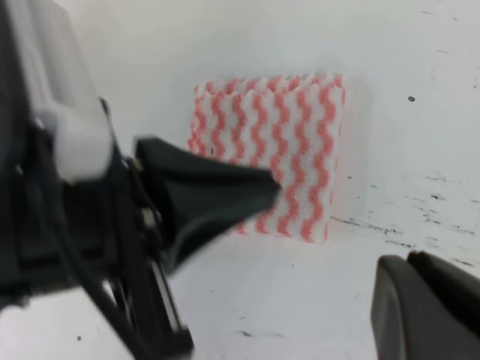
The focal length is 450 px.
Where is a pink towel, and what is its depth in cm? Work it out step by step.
Location: (279, 124)
Opposite edges: (188, 142), (336, 160)
Apparent size = √((336 - 188)² + (160 - 142)²) = 149 px
Physical size ≈ 10.4 cm
Distance = focal length × physical size / apparent size = 450 × 10.4 / 149 = 31.4 cm
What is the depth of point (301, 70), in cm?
31.2
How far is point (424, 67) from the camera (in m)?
0.288
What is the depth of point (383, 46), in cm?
29.9
